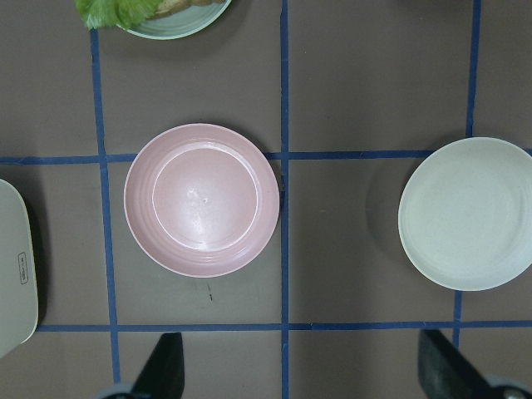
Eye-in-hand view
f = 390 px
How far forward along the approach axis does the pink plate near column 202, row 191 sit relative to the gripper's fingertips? 36.5 cm.
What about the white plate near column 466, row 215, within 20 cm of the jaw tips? Nope.
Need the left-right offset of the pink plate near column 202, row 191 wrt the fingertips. Left 10.4 cm.
